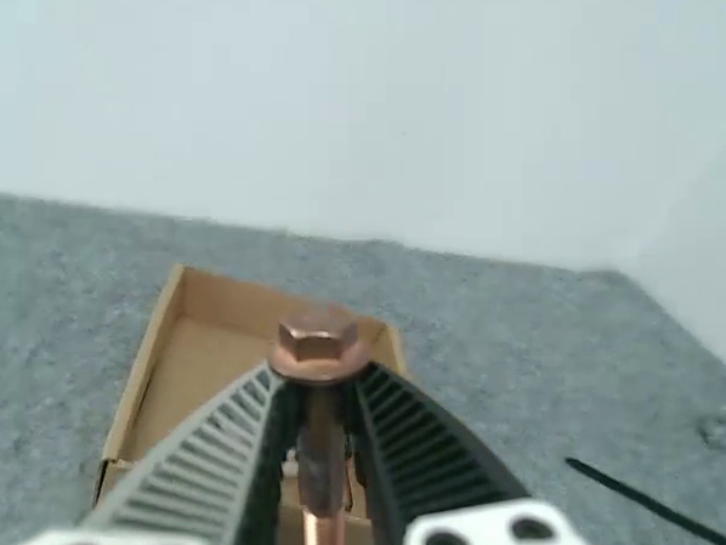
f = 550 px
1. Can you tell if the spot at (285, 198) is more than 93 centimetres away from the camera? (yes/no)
No.
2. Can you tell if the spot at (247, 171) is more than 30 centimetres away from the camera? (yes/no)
Yes.
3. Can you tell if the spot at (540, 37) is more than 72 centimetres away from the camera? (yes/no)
No.
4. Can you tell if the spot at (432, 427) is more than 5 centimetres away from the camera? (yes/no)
Yes.
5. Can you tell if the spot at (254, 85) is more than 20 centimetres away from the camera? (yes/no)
Yes.
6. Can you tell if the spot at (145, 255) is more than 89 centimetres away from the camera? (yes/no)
No.
